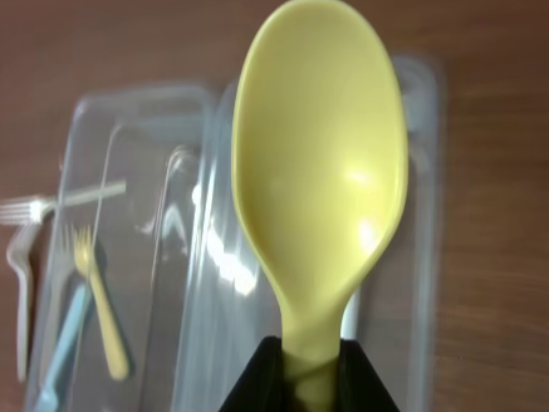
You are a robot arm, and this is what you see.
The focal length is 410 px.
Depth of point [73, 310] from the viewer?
approximately 0.426 m
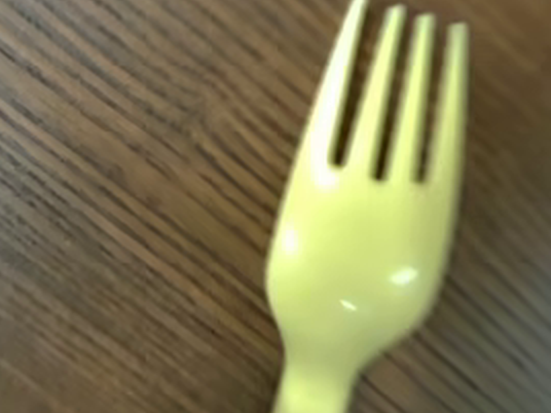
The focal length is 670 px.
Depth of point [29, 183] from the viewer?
approximately 0.110 m
